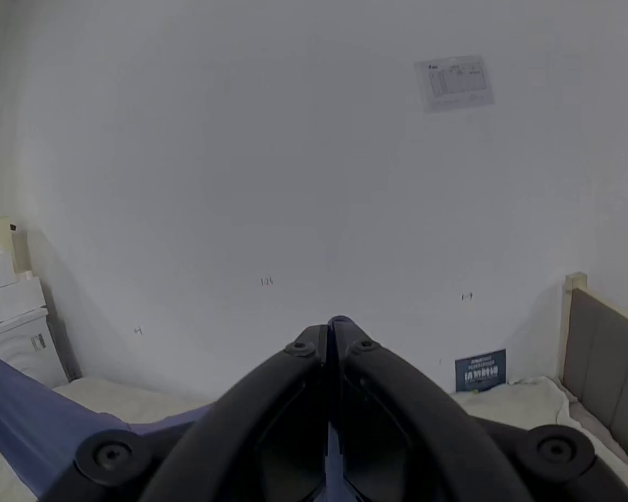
I'm trying to figure out if the spot at [109, 302] or the spot at [455, 379] is closer to the camera. Which? Answer: spot at [455, 379]
how far the spot at [357, 143] from the spot at [504, 215]
(in millimeters) Leave out the unit. Answer: 491
In this image, which is closer: the spot at [504, 215] or the spot at [133, 151]? Answer: spot at [504, 215]
